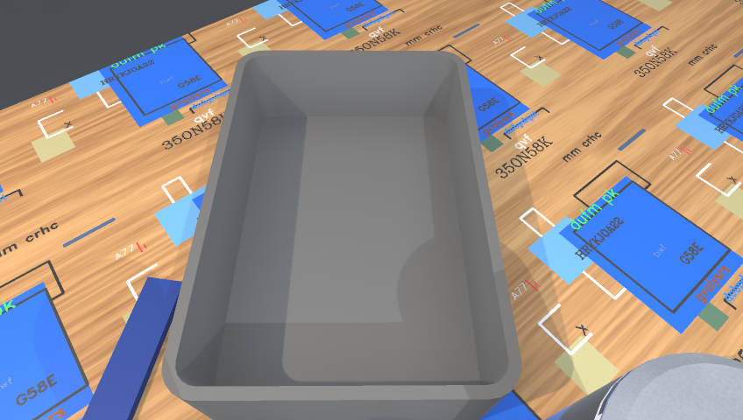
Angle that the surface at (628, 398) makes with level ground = 45 deg
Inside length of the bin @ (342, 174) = 7.9 inches
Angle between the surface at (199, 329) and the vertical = 0 deg
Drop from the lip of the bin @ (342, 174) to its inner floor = 2.1 inches
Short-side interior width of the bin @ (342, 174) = 5.2 inches
